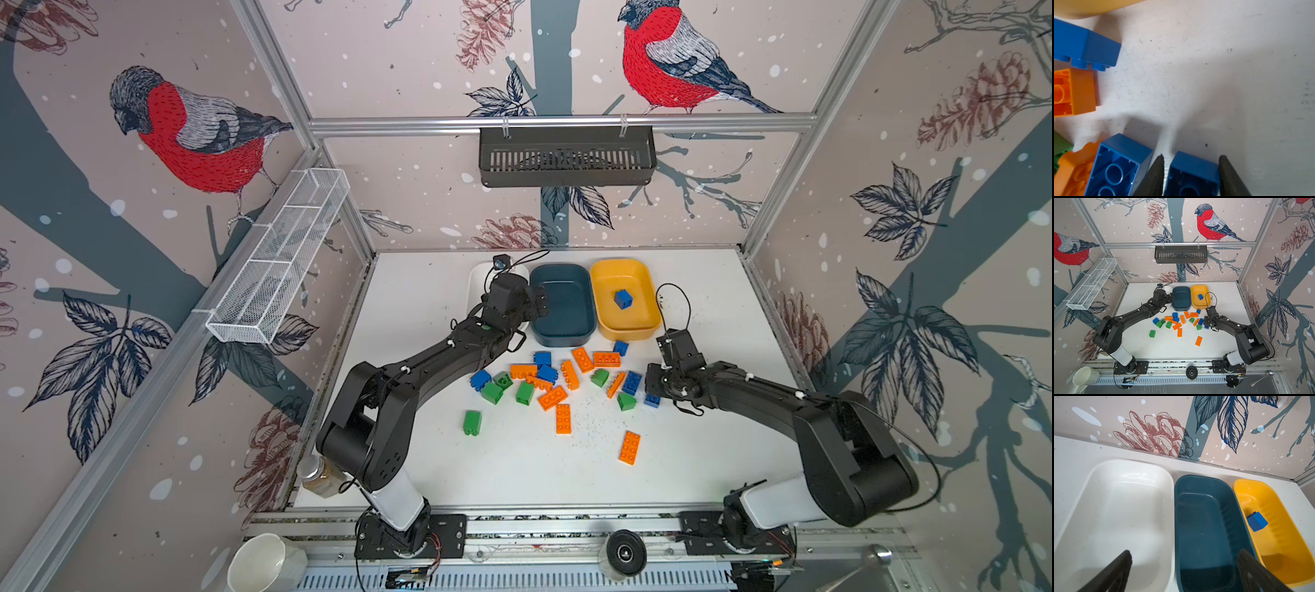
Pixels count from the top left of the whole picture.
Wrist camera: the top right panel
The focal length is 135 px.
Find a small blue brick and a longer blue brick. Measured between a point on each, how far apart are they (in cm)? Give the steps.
Small blue brick: at (1191, 181), depth ≈ 8.3 cm
Longer blue brick: at (1116, 170), depth ≈ 9.6 cm
Offset across the image ≈ 5.3 cm
Depth offset = 9.6 − 8.3 = 1.3 cm
Distance = √(offset across the image² + depth offset²) = √(5.3² + 1.3²) = 5.5 cm
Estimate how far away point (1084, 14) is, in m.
0.104
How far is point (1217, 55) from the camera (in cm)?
10.2
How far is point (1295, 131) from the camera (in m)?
0.093
